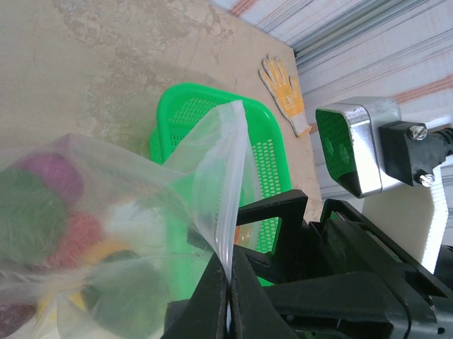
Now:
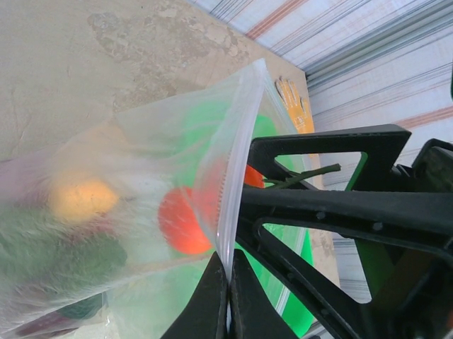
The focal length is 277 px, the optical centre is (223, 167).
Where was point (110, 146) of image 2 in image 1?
[86, 138]
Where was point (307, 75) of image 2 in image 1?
[296, 52]
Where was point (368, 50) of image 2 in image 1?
[358, 23]
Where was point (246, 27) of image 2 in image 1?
[229, 4]
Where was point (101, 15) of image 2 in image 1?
out of view
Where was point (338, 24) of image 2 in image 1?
out of view
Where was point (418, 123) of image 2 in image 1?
[409, 98]
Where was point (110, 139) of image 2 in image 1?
[86, 130]
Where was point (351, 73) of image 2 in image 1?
[341, 48]
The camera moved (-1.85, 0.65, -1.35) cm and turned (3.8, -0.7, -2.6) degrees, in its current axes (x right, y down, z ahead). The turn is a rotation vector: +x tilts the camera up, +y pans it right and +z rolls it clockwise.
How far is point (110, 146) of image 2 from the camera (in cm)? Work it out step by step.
Same point in image 1: (86, 138)
Lens distortion: small
Without the rotation = (86, 138) rotated by (-3.8, 0.7, 2.6) degrees = (92, 151)
Parallax in x = 92 - 110 = -18 px
Pixels from centre = 92 - 223 = -131 px
Depth = (focal length × move right - pixels from centre × move ahead) / parallax = (277 × (-1.85) - (-131) × (-1.35)) / (-18) = (-512.45 - 176.85) / (-18) = -689.3 / (-18) = 38.3 cm
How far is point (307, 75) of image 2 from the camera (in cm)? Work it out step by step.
Same point in image 1: (296, 52)
Lens distortion: small
Without the rotation = (296, 52) rotated by (-3.8, 0.7, 2.6) degrees = (302, 76)
Parallax in x = 302 - 307 = -5 px, too small to triangulate
Estimated depth ≈ 92.5 cm
